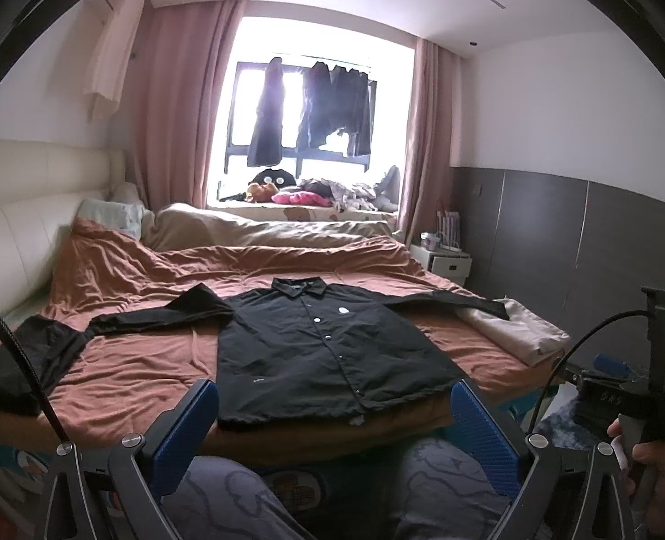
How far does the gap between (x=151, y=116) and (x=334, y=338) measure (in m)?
1.845

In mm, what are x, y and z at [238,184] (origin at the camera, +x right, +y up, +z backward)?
(-836, 783, -2351)

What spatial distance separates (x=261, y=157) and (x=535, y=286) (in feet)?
7.528

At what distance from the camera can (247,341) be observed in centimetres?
58.7

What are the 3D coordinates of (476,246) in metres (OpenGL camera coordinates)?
(1.128, 0.206, -1.995)

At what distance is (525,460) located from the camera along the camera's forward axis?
0.055m

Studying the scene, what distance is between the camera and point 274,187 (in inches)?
89.69

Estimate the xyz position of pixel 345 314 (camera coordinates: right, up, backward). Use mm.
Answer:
(36, -124, -785)

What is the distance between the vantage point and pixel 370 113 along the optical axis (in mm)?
2328

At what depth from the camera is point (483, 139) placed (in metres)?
1.879

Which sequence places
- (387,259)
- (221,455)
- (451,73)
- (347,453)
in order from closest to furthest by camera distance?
1. (221,455)
2. (347,453)
3. (387,259)
4. (451,73)

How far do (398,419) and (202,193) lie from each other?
71.32 inches

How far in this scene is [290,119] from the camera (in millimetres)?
2269

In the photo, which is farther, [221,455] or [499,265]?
[499,265]

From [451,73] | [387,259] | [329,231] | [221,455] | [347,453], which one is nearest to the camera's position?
[221,455]

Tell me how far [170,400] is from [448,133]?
2.541 meters

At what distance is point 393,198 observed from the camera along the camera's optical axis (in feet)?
8.083

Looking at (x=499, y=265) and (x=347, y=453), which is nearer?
(x=347, y=453)

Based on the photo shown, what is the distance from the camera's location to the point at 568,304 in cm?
123.0

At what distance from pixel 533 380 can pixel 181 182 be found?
2.073m

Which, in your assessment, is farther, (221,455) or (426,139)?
(426,139)

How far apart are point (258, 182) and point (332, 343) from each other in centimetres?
209.5

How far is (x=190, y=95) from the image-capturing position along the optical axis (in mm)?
1434
